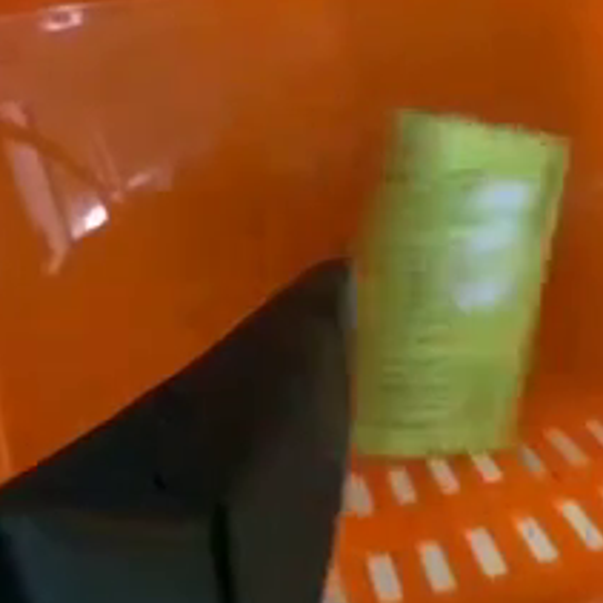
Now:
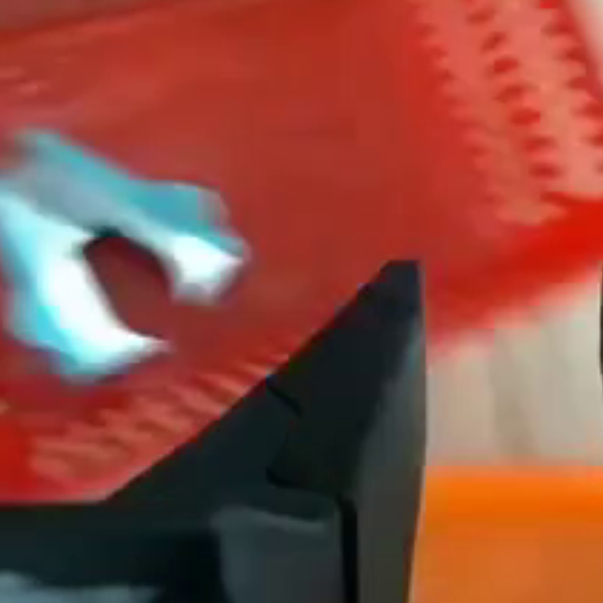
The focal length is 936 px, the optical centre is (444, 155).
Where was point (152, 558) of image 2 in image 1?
on the gripper
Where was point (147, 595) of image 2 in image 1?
on the gripper
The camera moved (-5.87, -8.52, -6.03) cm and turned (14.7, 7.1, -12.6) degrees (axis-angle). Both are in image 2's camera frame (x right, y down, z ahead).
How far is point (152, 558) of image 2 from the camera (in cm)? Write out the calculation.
Match in image 1: it moves with the camera, so can't triangulate
Estimated depth ≈ 3.4 cm
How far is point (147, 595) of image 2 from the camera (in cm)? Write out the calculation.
Match in image 1: it moves with the camera, so can't triangulate
Estimated depth ≈ 3.5 cm
